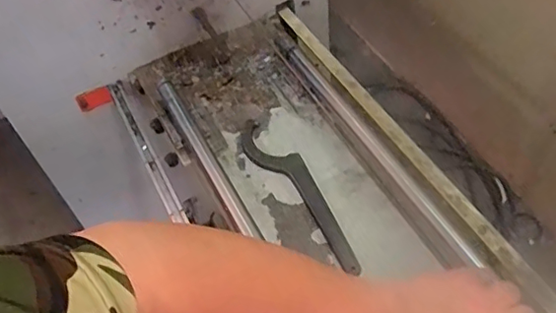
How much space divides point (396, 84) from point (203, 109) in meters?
1.02

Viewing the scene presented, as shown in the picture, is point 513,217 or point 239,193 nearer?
point 239,193

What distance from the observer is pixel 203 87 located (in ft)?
3.31

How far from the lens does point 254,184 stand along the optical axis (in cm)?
87.3

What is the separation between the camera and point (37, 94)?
102.1 cm

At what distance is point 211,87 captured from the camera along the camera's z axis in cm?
101.0

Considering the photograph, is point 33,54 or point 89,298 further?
point 33,54

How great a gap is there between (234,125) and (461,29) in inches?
34.78

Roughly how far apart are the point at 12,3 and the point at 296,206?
536mm

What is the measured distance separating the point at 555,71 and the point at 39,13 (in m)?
1.09

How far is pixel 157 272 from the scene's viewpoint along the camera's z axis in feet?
1.06

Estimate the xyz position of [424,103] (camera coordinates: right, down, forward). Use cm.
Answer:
(47.3, -17.0, 180.0)

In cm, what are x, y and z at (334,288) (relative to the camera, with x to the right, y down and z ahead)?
(4.0, 9.4, 39.4)

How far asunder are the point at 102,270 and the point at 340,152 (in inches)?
24.81

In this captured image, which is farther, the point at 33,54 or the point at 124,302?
the point at 33,54

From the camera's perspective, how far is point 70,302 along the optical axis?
27.4cm

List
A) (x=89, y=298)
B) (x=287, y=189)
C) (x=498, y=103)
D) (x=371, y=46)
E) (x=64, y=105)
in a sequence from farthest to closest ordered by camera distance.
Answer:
(x=371, y=46)
(x=498, y=103)
(x=64, y=105)
(x=287, y=189)
(x=89, y=298)

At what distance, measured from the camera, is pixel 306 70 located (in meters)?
0.98

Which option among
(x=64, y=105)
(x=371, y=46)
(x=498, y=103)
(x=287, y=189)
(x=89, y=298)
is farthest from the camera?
(x=371, y=46)

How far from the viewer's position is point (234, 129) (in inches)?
37.39

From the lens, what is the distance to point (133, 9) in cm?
96.4

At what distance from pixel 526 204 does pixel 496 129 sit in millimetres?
220

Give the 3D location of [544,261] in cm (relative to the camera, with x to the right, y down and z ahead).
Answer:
(71.0, 27.9, 148.3)
